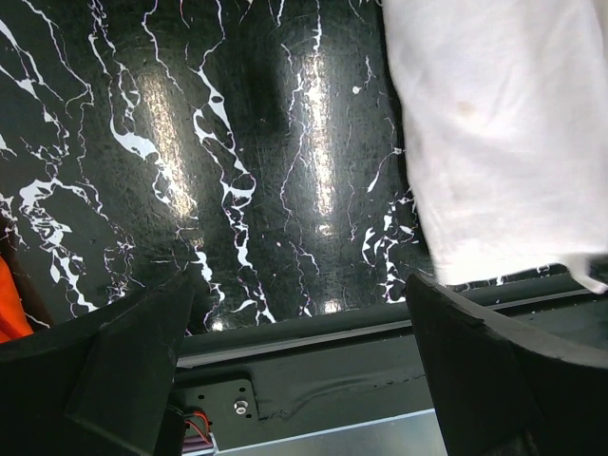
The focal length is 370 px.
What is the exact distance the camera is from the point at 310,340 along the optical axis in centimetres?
36.2

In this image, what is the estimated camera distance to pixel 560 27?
239 mm

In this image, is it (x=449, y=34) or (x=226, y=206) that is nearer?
(x=449, y=34)

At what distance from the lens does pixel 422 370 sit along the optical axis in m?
0.398

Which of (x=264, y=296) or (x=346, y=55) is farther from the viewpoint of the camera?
(x=264, y=296)

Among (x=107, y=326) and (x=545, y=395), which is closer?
(x=545, y=395)

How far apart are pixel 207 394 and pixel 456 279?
0.840 feet

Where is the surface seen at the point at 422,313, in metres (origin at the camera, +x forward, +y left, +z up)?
(0.126, -0.040, -0.028)

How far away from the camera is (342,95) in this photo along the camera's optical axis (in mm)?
262

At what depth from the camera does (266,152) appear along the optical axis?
0.272 meters

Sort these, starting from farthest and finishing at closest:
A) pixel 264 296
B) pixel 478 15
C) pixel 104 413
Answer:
pixel 264 296 > pixel 478 15 > pixel 104 413

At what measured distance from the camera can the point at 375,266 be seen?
333 millimetres

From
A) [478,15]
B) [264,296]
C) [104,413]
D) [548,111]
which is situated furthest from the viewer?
[264,296]

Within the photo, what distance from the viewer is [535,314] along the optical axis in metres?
0.389

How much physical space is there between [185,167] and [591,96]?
28.7cm

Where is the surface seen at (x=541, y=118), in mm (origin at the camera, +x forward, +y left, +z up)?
(261, -168, 81)

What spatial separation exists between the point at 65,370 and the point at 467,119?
0.879ft

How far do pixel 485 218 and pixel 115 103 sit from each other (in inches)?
11.12

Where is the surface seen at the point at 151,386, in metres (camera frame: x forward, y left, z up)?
(0.106, 0.044, -0.045)

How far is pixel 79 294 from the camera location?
299 mm

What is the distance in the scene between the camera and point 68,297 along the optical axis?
299 mm

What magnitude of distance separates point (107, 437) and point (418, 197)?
25.5cm

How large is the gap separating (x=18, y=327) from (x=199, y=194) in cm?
18.1
